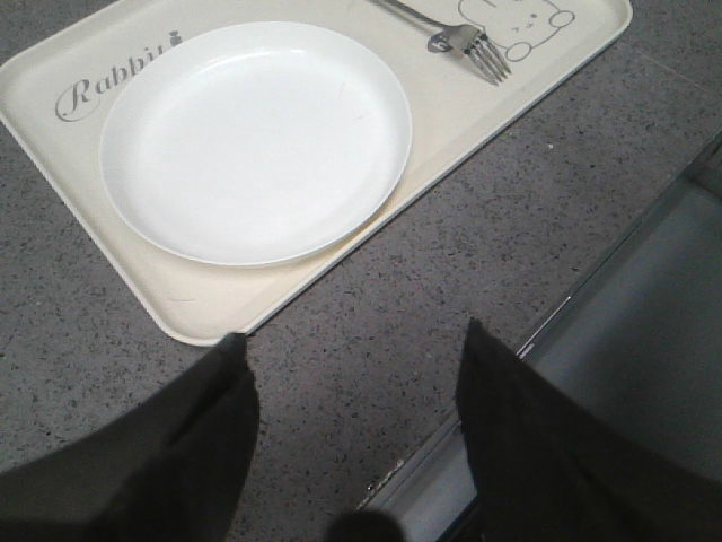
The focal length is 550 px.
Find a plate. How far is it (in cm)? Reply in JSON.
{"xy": [256, 143], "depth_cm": 34.8}
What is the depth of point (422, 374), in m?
0.276
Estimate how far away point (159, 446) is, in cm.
7.4
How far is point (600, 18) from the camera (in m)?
0.393
